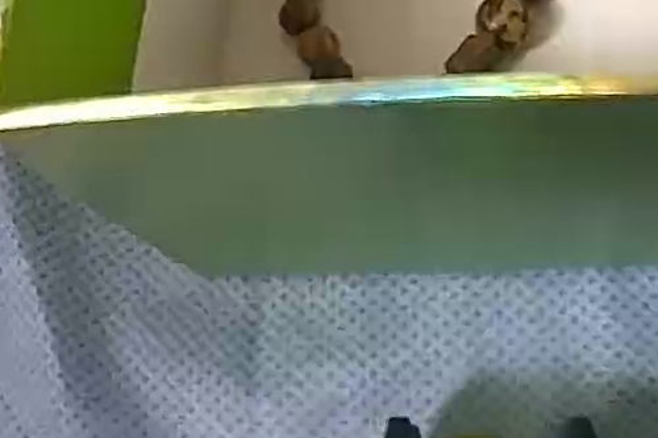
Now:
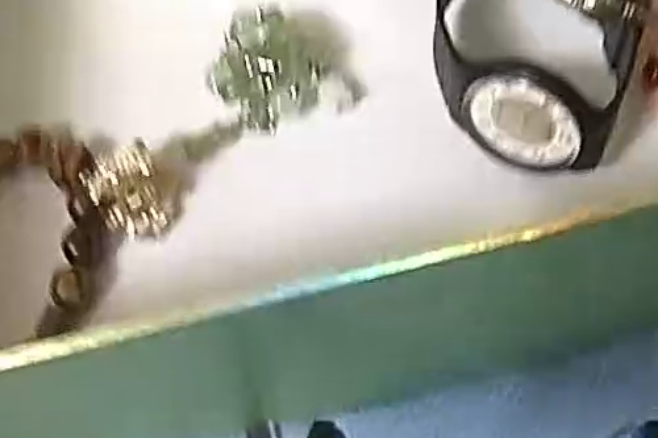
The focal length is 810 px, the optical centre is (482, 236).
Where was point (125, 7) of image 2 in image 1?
out of view
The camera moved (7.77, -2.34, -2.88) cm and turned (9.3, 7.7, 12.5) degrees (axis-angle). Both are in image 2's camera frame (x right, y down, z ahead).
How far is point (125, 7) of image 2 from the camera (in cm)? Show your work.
In image 1: out of view, so can't triangulate
Depth by eye ≈ 22.3 cm
